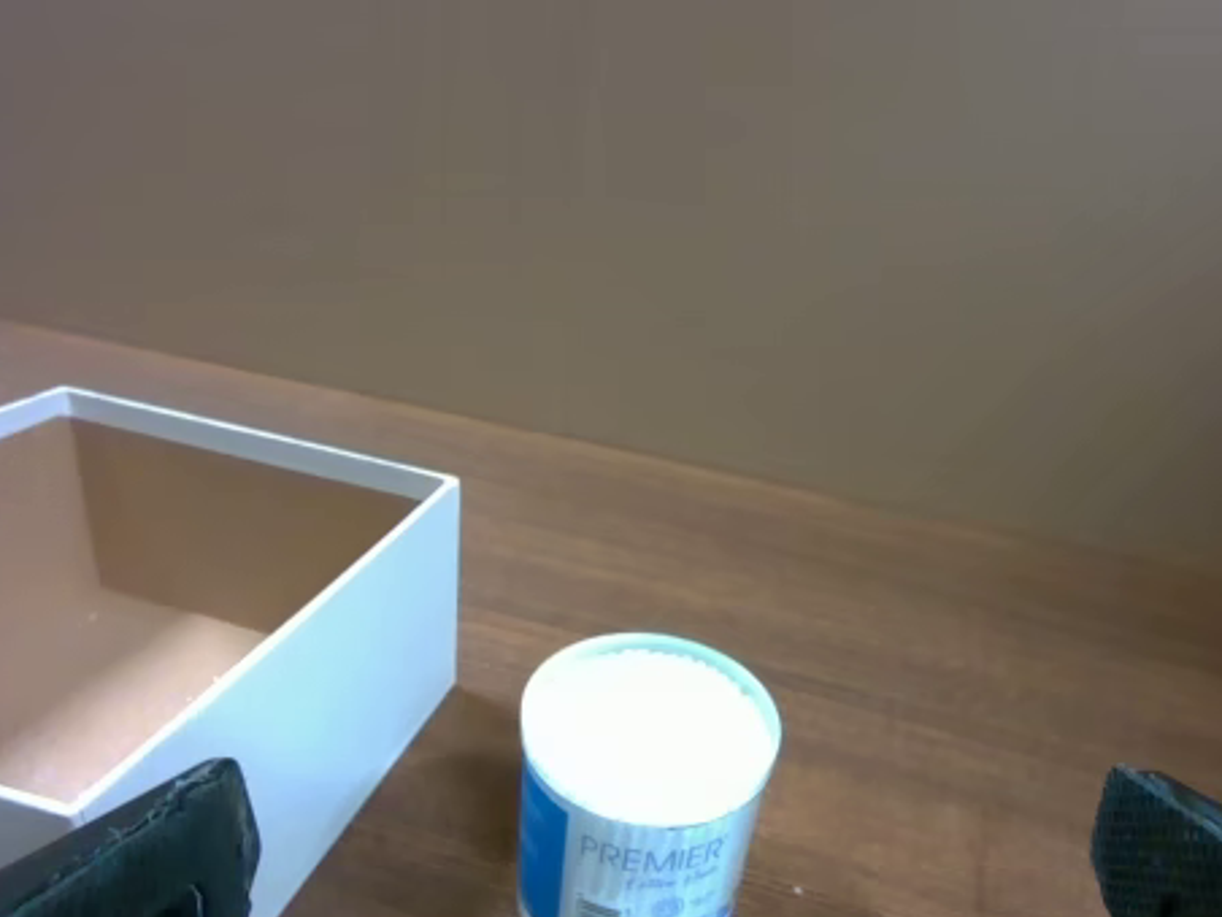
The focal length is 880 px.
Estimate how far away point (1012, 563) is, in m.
0.570
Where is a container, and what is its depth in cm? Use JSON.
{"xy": [631, 853], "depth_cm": 24.3}
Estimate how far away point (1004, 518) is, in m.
0.612
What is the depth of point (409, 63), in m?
0.565
